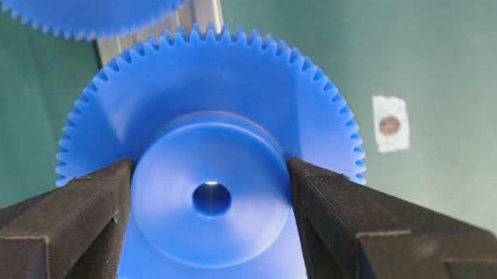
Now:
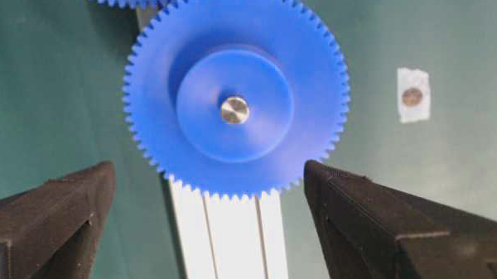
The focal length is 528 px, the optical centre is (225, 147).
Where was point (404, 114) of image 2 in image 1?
[382, 143]
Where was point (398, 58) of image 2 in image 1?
[374, 85]
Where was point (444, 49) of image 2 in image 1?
[420, 75]
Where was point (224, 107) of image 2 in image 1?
moved
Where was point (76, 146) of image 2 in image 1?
[45, 181]
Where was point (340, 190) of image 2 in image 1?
on the gripper
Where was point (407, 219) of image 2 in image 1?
on the gripper
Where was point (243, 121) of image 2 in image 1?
moved
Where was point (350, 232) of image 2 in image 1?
on the gripper
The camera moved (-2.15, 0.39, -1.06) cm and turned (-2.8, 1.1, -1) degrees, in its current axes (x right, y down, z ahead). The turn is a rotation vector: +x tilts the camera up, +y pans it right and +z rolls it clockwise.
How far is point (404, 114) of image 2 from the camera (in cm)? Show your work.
Same point in image 1: (382, 143)
Lens distortion: small
With the camera's turn undone = (382, 143) rotated by (2.8, -1.1, 1) degrees = (372, 120)
Shift in x = 372 - 404 = -32 px
Pixels from centre = 372 - 225 = 147 px
Depth = (focal length × move right - pixels from centre × move ahead) / shift = (528 × (-2.15) - 147 × (-1.06)) / (-32) = (-1135.2 - (-155.82)) / (-32) = -979.38 / (-32) = 30.6 cm
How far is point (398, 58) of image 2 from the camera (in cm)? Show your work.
Same point in image 1: (374, 85)
Lens distortion: small
With the camera's turn undone = (374, 85) rotated by (2.8, -1.1, 1) degrees = (365, 62)
Shift in x = 365 - 398 = -33 px
Pixels from centre = 365 - 225 = 140 px
Depth = (focal length × move right - pixels from centre × move ahead) / shift = (528 × (-2.15) - 140 × (-1.06)) / (-33) = (-1135.2 - (-148.4)) / (-33) = -986.8 / (-33) = 29.9 cm
